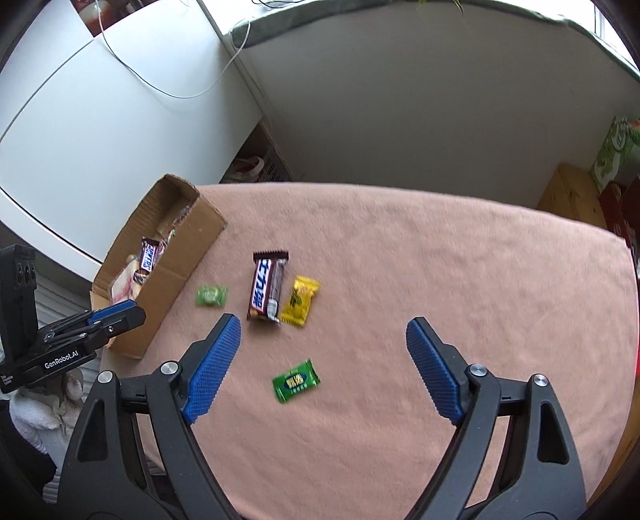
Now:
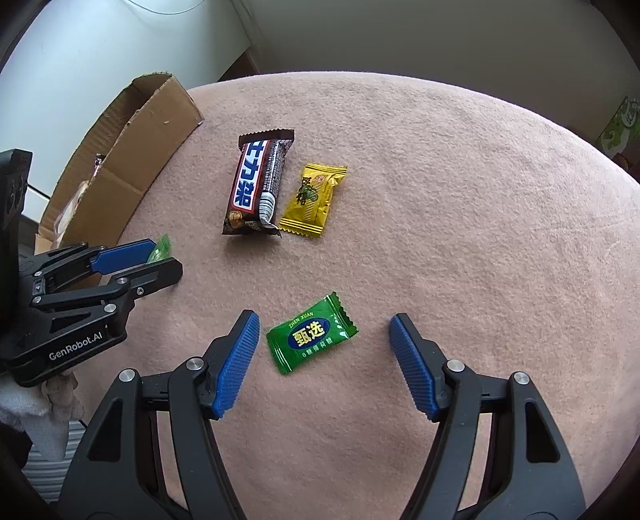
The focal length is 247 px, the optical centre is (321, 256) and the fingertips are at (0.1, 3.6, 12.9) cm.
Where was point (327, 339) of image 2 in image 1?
[304, 384]
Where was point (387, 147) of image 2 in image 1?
[349, 263]
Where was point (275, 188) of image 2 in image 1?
[276, 296]
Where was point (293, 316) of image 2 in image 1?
[287, 370]
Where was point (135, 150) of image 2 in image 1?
[178, 250]
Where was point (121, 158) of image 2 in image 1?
[169, 256]
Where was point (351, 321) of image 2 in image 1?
[317, 375]
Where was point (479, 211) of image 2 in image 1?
[406, 307]
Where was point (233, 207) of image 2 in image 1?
[252, 307]
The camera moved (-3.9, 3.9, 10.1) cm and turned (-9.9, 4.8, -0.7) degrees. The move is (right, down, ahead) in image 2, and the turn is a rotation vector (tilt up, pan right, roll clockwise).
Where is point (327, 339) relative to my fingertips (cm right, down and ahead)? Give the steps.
Same point in image 1: (304, 384)
Lens distortion: too large to triangulate
Depth by eye ≈ 12.5 cm
Right of the camera ≈ 0.3 cm
Down from the camera ≈ 4.4 cm
From the fingertips = (right, down, depth) - fingertips = (0.3, 4.4, 12.5) - (0.1, 3.6, 12.9) = (0.2, 0.8, -0.4) cm
Between the fingers? yes
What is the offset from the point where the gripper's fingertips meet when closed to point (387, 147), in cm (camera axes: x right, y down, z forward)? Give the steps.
Same point in image 1: (349, 263)
Lens distortion: too large to triangulate
Depth by eye ≈ 15.7 cm
Right of the camera ≈ 4.6 cm
Down from the camera ≈ -7.6 cm
From the fingertips = (right, down, depth) - fingertips = (4.6, -7.6, 15.7) - (0.1, 3.6, 12.9) = (4.5, -11.2, 2.8) cm
Between the fingers? no
